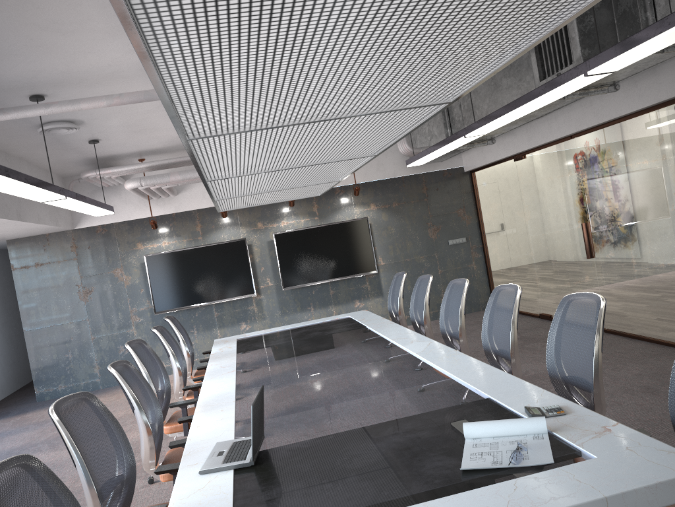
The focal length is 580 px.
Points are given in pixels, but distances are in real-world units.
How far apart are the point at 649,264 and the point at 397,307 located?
2738 mm

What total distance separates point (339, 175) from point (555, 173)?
3.35 metres

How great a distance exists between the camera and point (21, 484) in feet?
6.39

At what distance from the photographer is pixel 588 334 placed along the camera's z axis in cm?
314

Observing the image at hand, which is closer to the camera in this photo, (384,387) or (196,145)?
(196,145)

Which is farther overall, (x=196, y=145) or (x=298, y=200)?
(x=298, y=200)

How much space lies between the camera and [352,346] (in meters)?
5.13

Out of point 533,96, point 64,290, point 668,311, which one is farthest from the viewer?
point 64,290

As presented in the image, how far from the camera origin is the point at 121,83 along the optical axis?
5.07 meters

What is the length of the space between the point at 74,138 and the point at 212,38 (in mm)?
5829

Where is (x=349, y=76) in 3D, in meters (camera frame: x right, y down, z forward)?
(0.05, -0.67, 2.21)

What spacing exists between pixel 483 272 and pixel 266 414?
24.2ft

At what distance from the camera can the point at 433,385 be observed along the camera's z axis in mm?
3503

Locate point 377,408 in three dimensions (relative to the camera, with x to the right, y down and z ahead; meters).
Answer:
(0.22, 0.86, 3.25)

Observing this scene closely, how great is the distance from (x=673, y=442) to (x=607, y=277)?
3.36m

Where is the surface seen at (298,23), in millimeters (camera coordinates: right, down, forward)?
(-104, -622, 1584)

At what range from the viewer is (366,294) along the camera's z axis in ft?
32.5

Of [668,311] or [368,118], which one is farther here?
[668,311]

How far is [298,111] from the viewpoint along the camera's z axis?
2.64 metres

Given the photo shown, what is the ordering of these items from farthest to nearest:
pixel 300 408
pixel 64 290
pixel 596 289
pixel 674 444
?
pixel 64 290 > pixel 596 289 > pixel 674 444 > pixel 300 408

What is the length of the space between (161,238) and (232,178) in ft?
16.9

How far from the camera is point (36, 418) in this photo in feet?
26.0

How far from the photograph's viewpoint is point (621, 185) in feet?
21.0
